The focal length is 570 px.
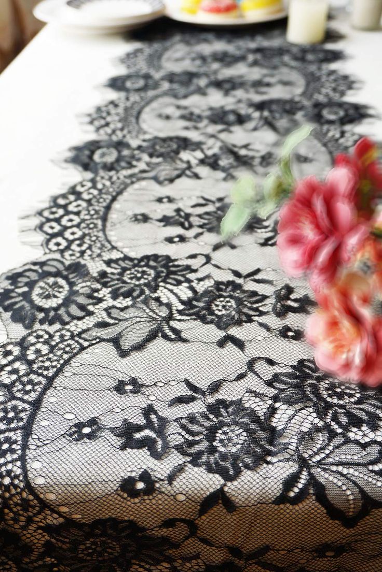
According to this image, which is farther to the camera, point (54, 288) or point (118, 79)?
point (118, 79)

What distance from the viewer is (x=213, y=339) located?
1.64 ft

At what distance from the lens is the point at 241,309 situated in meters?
0.53

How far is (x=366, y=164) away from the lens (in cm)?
43

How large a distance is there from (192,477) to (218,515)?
3cm

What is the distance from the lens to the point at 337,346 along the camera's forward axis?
0.42 m

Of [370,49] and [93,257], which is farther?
[370,49]

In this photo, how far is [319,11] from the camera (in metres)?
1.11

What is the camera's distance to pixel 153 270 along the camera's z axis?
1.90ft

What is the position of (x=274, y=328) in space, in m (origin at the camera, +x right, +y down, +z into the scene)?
(0.08, 0.04, 0.51)

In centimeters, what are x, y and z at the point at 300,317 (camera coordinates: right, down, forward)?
(10, 3, 52)

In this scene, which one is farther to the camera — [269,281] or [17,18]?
[17,18]

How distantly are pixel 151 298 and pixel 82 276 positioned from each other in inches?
3.1

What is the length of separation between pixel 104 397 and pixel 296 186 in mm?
221

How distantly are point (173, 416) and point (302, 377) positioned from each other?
11 cm

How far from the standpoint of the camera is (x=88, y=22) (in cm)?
115

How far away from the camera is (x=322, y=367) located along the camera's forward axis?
0.44 meters

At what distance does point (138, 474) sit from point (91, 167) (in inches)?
18.5

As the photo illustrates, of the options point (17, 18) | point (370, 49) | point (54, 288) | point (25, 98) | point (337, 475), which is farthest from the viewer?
point (17, 18)

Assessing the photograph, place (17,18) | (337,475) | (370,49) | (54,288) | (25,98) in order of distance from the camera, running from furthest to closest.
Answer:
(17,18) → (370,49) → (25,98) → (54,288) → (337,475)

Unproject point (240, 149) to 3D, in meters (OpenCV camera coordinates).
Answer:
(0.07, -0.19, 0.81)

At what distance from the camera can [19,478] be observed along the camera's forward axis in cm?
41

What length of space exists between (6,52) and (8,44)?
0.03 m
